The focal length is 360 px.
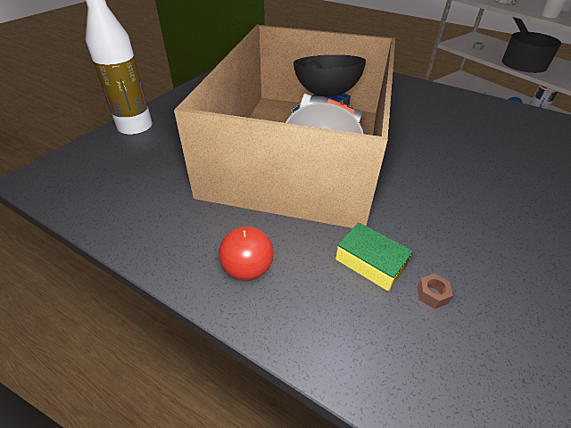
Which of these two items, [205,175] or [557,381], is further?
[205,175]

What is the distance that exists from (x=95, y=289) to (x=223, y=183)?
4.025 ft

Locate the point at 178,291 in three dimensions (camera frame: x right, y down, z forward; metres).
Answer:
(-0.147, 0.106, 0.494)

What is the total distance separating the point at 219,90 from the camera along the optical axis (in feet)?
2.08

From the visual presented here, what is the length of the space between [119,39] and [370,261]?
0.60 metres

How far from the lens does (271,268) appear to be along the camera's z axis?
0.52m

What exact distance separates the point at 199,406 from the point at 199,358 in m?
0.17

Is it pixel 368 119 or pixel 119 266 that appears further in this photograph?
pixel 368 119

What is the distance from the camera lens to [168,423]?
116.2 centimetres

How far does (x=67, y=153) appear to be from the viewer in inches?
28.37

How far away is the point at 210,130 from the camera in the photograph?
520 millimetres

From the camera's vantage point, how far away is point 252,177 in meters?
0.56

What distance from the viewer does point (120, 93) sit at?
71.2cm

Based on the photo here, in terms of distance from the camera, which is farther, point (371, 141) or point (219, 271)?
point (219, 271)

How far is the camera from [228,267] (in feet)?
1.54

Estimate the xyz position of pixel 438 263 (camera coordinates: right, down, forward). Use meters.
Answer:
(0.229, 0.074, 0.535)

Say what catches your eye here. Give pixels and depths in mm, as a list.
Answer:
- sponge (373, 255): 497 mm
- nut (436, 285): 497 mm
- bowl (330, 77): 667 mm

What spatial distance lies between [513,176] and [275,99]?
0.55 metres
